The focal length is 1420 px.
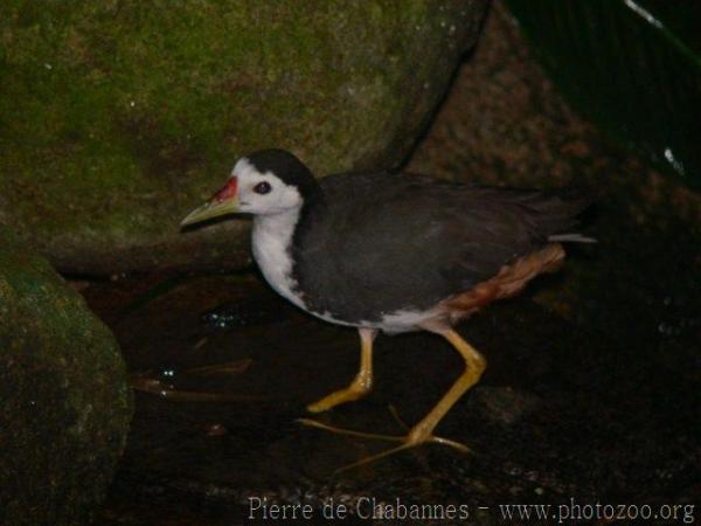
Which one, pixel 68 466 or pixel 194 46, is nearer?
pixel 68 466

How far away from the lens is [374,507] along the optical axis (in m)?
4.23

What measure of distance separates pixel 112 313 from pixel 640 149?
2052mm

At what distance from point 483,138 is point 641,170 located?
0.69 meters

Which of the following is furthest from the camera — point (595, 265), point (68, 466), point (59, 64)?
point (595, 265)

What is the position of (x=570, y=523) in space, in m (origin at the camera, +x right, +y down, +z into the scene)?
(0.67, 0.79, 4.28)

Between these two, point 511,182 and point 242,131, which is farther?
point 511,182

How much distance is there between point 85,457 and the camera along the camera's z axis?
159 inches

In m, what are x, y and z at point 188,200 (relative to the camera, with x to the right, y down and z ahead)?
(-0.57, -0.22, 5.02)

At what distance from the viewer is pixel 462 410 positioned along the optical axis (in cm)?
486

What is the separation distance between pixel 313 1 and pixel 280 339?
4.04ft

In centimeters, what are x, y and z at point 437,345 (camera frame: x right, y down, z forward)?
(32, 31, 527)

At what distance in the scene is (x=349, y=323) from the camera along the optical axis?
15.3ft

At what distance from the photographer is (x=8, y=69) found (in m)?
4.81

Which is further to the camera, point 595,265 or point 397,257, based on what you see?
point 595,265

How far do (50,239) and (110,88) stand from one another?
61 cm

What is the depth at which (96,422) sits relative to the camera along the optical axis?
4043 millimetres

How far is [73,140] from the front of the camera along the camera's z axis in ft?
16.1

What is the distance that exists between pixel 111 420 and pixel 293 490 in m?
0.60

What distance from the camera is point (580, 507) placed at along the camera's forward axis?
14.2 ft

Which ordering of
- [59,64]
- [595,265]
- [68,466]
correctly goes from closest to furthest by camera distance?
1. [68,466]
2. [59,64]
3. [595,265]

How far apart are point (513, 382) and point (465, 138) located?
4.80ft

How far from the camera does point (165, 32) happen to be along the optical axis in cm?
481
